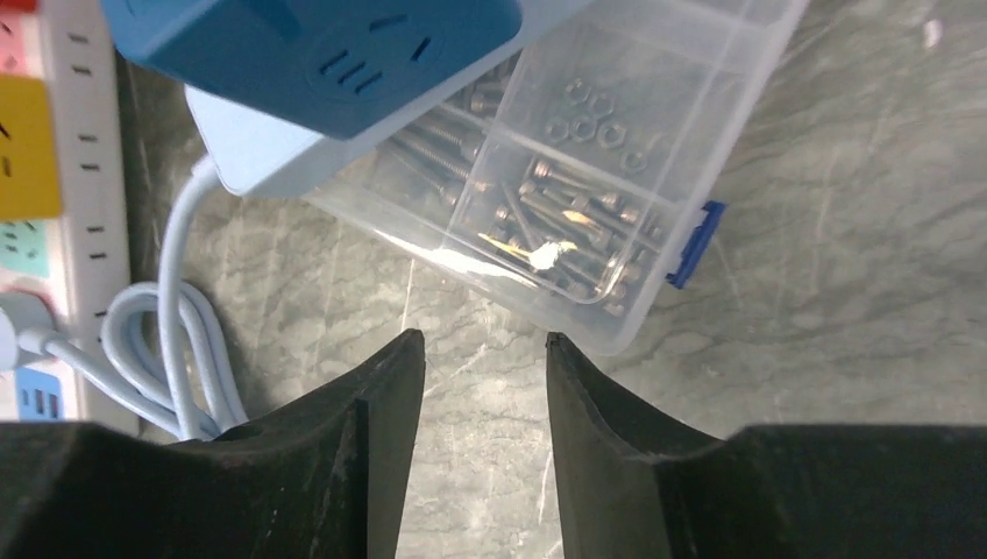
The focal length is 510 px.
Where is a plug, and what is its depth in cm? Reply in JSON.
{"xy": [26, 313], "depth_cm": 22.6}
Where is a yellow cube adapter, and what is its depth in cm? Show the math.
Pixel: (29, 160)
Endpoints: (30, 78), (30, 218)
Apparent span = 218 − 78 = 140 px
Physical span ≈ 5.9 cm
Depth = focal length × physical span / apparent span = 510 × 5.9 / 140 = 21.5 cm
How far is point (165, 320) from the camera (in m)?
0.202
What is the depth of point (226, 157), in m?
0.152
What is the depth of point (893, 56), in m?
0.158
